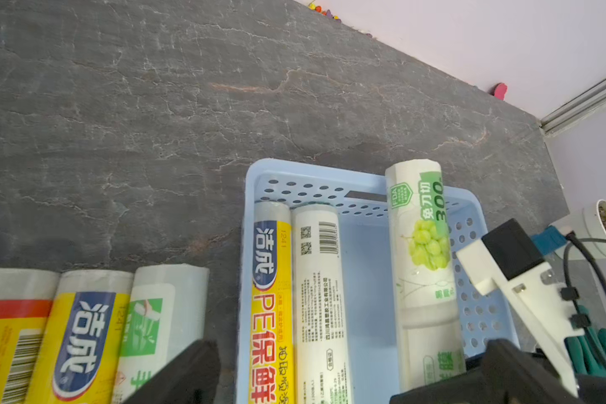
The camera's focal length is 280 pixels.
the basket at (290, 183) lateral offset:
left 4.5cm
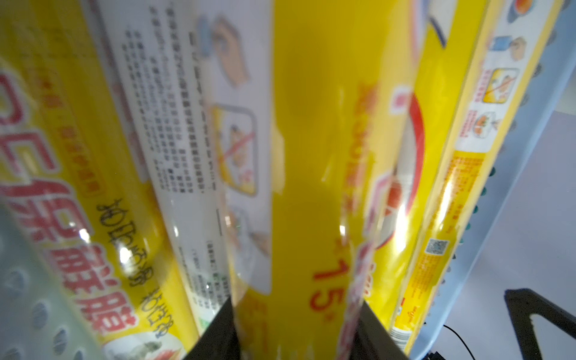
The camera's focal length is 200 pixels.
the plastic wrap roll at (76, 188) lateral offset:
left 6.4cm
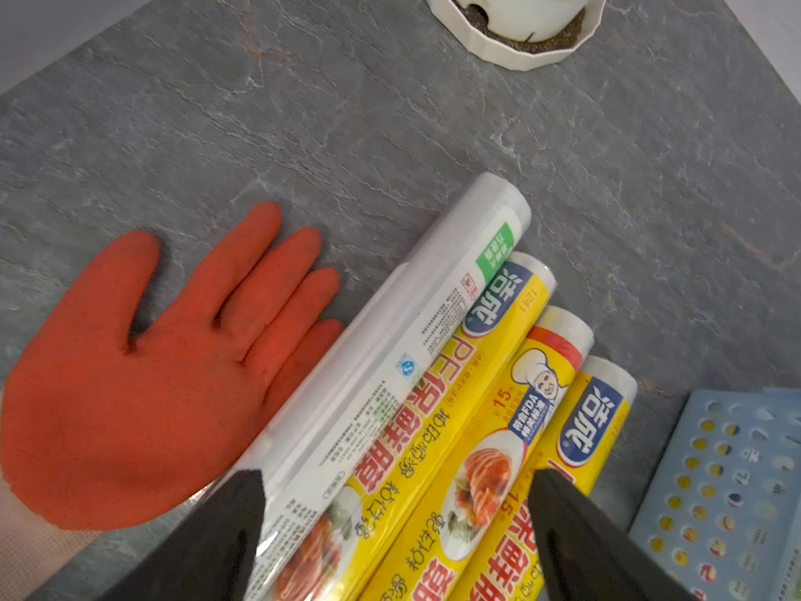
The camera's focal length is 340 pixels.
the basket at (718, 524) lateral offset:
right 20.4cm
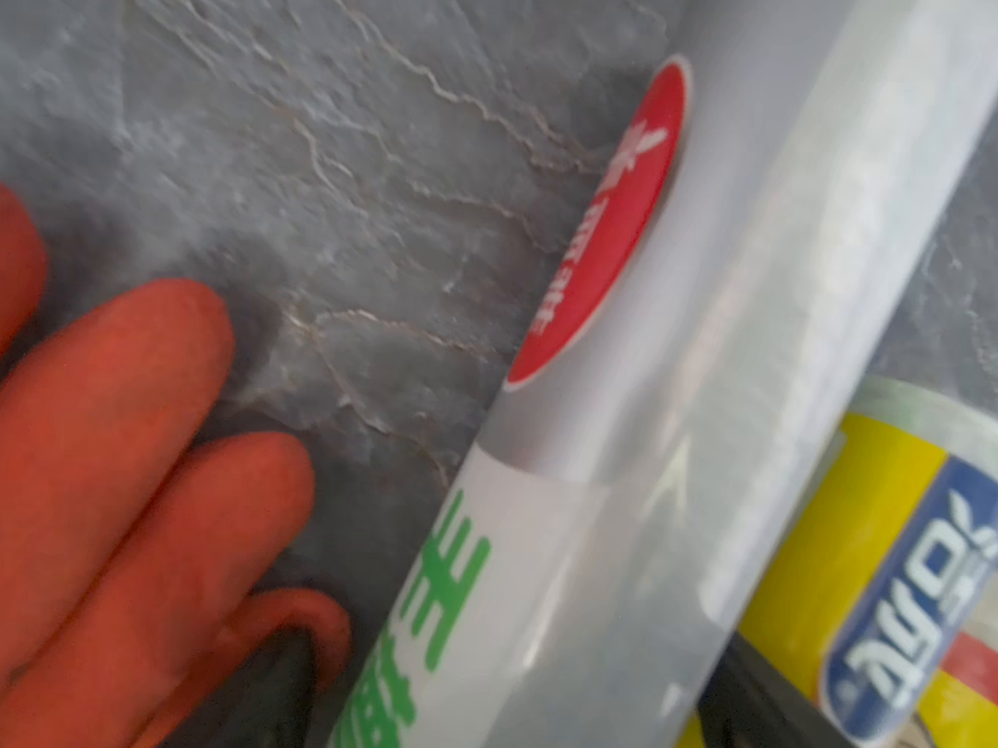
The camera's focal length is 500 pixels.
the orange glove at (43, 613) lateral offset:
left 6.4cm
